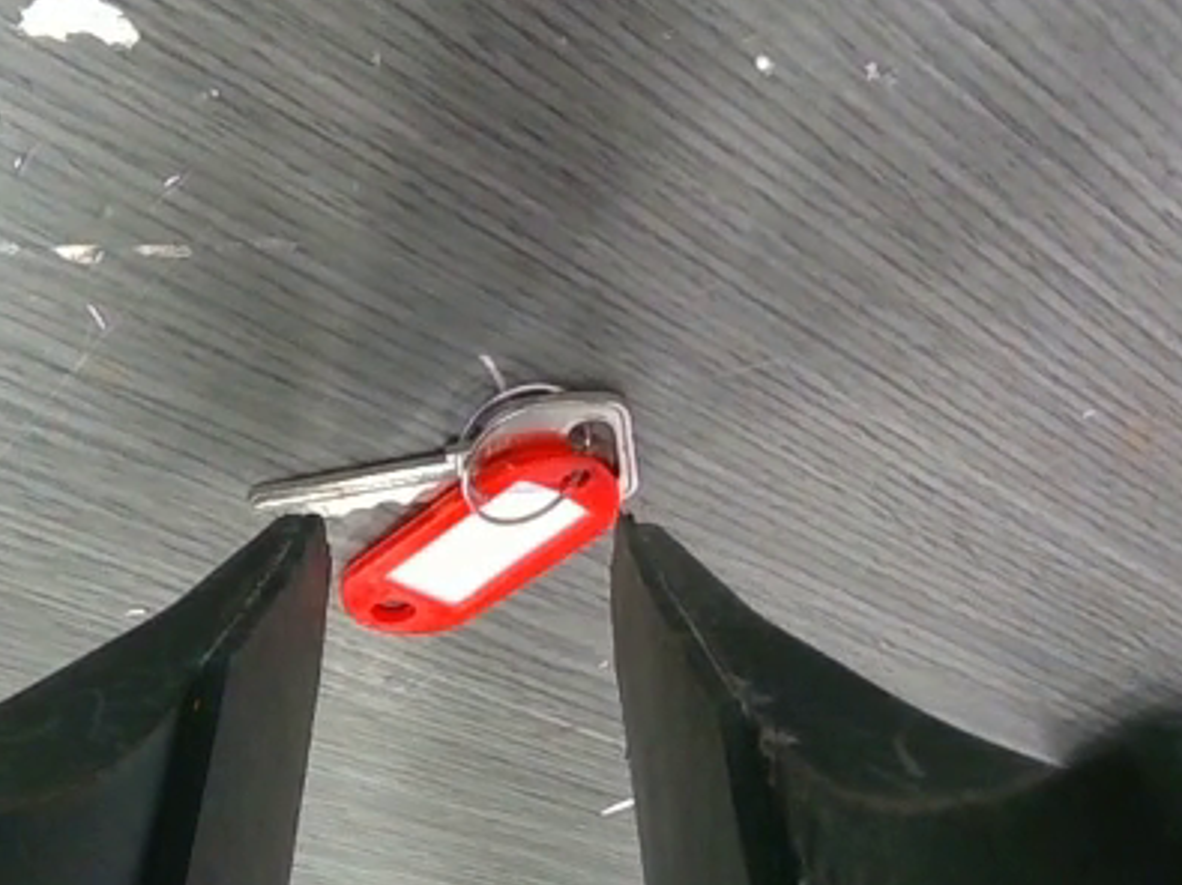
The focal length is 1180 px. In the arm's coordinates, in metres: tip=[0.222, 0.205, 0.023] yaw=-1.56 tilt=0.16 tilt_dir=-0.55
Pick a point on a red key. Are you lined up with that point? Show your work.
Red key: at (477, 521)
Where the gripper would land: (460, 484)
Gap right in the image ≈ 0.003 m
Gap up in the image ≈ -0.007 m
Image right, in the arm's axes = (cos(yaw), sin(yaw)) = (cos(-1.56), sin(-1.56)) = (0.011, -1.000)
Image up, in the arm's axes = (-sin(yaw), cos(yaw)) = (1.000, 0.011)
Move = gap right × image right + gap up × image up = 0.003 × (0.011, -1.000) + (-0.007) × (1.000, 0.011) = (-0.007, -0.003) m
New position = tip + move = (0.222, 0.205) + (-0.007, -0.003) = (0.215, 0.202) m
Distance to move = √((-0.007)² + (-0.003)²) = 0.008 m
Lined up (within 0.02 m)? 0.008 < 0.02, so yes
